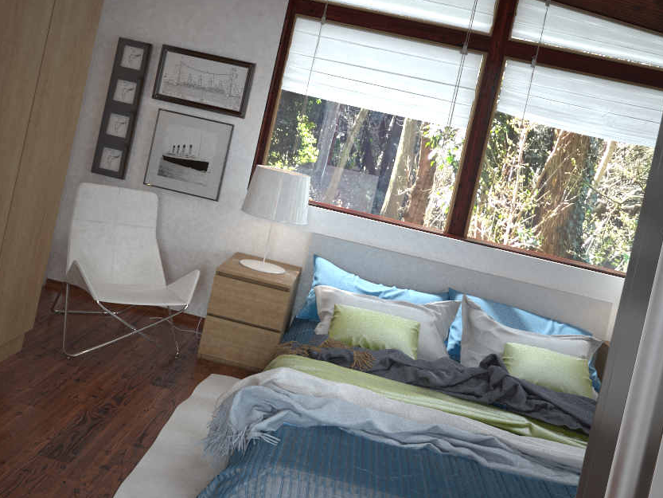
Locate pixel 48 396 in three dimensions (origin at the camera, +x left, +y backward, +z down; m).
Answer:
(1.22, -3.07, 0.63)

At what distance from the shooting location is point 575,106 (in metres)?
4.36

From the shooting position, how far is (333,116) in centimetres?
448

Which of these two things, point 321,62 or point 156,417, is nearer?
point 156,417

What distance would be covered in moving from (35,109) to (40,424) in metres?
1.24

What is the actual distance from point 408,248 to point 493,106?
1.06 meters

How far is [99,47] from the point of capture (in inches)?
172

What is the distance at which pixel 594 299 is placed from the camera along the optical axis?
14.4 feet

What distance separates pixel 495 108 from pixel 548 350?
1544 mm

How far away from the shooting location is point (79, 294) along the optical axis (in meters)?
4.58

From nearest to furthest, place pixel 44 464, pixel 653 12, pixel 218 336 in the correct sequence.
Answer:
1. pixel 44 464
2. pixel 218 336
3. pixel 653 12

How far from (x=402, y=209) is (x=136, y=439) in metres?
2.30

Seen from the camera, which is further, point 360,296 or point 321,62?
point 321,62

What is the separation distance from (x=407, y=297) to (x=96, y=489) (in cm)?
218

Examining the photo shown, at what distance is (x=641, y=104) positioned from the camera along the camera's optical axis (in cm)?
434

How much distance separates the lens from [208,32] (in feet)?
14.1

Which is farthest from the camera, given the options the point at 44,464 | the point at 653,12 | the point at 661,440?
the point at 653,12

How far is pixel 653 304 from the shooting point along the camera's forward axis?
1.37 feet

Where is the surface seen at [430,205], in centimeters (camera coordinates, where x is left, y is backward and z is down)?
(-64, -453, -28)

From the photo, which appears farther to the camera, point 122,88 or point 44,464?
point 122,88

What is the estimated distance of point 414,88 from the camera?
4.40m

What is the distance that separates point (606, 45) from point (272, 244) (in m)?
2.45

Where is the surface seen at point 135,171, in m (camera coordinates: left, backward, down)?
(1.28, -4.47, -0.50)
